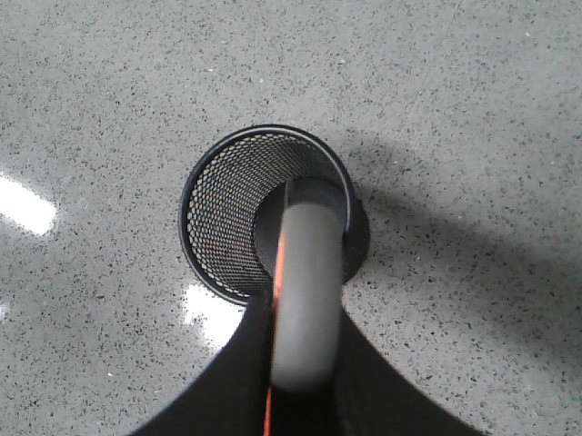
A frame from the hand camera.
How far apart are pixel [376, 369] and the bucket @ [223, 219] in real space, point to point?
0.191 metres
From the camera's point of view, is the bucket @ [223, 219] more than 0.5 metres away? Return a boolean.
false
Say which is nearer to the lens: pixel [271, 349] or pixel [539, 357].
pixel [271, 349]
What's the distance from my viewpoint to pixel [359, 283]?
0.291 metres
Q: distance between pixel [271, 349] and pixel [165, 322]?
0.246 metres
From this vantage point, how far off is pixel [30, 39]?
0.401 metres
